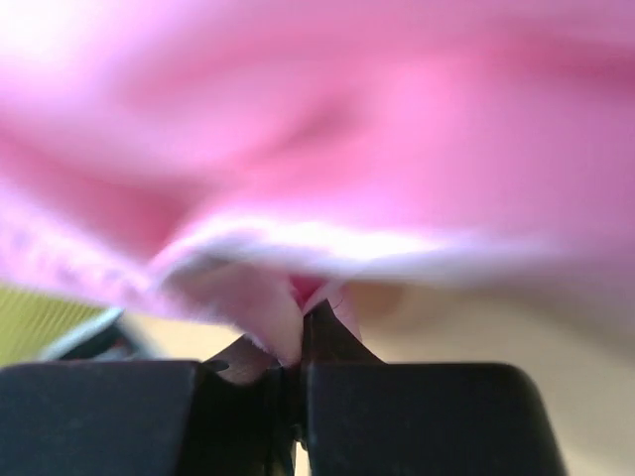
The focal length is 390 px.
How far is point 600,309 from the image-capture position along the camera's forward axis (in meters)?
0.121

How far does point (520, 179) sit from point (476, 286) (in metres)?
0.045

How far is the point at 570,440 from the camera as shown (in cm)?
14.3

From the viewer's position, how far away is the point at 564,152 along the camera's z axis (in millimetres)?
111

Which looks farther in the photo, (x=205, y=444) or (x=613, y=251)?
(x=613, y=251)

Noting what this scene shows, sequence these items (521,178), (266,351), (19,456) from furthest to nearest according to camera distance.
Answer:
(521,178) > (266,351) > (19,456)

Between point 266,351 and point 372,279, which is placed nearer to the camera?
point 266,351

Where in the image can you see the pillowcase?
[347, 128]

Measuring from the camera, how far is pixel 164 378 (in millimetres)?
33

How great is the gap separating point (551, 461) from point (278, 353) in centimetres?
5.9

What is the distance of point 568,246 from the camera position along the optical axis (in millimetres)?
120

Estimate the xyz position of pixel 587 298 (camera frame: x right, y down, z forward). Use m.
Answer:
(0.085, 0.018, 0.122)

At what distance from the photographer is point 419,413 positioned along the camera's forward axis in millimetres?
31

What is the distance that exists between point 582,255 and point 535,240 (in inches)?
0.54

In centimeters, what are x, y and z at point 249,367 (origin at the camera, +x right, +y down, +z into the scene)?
(-1.3, 2.3, 7.1)

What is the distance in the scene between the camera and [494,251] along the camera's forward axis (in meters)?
0.135

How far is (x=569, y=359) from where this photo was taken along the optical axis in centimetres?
13.3

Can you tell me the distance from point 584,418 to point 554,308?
0.135ft
